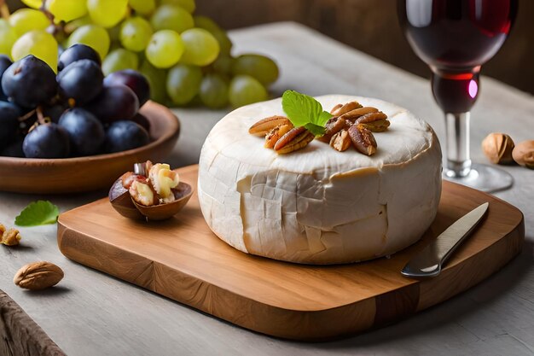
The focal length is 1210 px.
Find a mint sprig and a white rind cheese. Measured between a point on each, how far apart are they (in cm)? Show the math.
Mint sprig: pixel (304, 112), depth ≈ 62.4 cm
White rind cheese: pixel (319, 189), depth ≈ 59.2 cm
Difference across the image ≈ 4.0 cm
Depth difference = 62.4 − 59.2 = 3.2 cm
Distance = √(difference across the image² + depth difference²) = √(4.0² + 3.2²) = 5.1 cm
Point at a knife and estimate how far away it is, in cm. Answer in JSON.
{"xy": [444, 245], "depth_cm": 61.3}
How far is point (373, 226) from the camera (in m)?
0.601
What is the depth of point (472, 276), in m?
0.607
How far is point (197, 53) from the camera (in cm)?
87.4
